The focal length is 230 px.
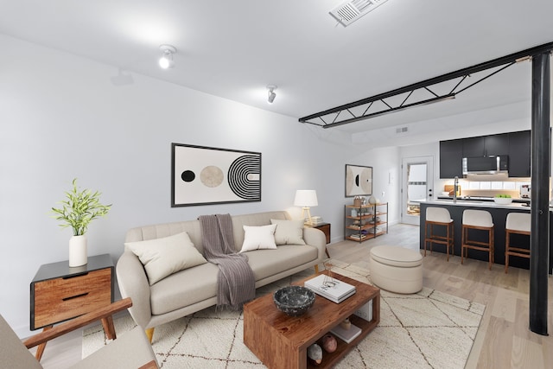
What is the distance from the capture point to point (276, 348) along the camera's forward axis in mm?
1600

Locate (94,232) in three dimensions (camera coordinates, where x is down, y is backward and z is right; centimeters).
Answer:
(50, -248, -193)

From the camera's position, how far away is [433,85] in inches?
123

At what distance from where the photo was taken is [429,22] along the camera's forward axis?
6.08 feet

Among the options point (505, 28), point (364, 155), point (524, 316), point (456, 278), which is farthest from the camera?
point (364, 155)

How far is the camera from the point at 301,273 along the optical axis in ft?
11.5

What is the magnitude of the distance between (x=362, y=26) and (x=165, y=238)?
2.73m

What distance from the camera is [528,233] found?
3.37 metres

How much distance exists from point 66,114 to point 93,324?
2.12 meters

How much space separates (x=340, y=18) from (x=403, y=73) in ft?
4.53

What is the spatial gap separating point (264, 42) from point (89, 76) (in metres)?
1.90

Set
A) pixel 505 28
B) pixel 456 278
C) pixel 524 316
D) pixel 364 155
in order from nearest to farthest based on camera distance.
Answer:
1. pixel 505 28
2. pixel 524 316
3. pixel 456 278
4. pixel 364 155

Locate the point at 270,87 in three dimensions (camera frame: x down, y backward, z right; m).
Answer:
(-1.28, -3.08, -0.09)

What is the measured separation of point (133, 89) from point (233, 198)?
6.13 ft

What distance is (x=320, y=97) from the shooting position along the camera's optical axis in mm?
3523

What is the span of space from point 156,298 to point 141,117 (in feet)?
6.66

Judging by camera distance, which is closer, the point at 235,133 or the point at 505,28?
the point at 505,28

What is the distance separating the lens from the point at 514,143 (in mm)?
5199

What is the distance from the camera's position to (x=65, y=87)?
2.35 meters

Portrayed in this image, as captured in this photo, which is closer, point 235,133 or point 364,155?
point 235,133

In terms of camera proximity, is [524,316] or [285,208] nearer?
[524,316]

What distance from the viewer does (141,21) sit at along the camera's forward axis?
6.08 ft

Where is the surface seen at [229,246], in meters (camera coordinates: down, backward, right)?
(0.82, -3.06, -0.62)
